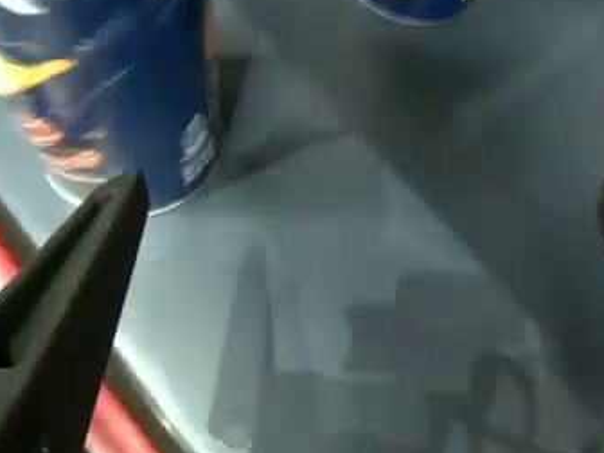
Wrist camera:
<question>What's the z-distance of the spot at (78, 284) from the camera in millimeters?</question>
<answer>90</answer>
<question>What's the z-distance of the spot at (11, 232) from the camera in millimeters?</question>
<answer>225</answer>
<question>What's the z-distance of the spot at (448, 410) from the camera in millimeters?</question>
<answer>212</answer>
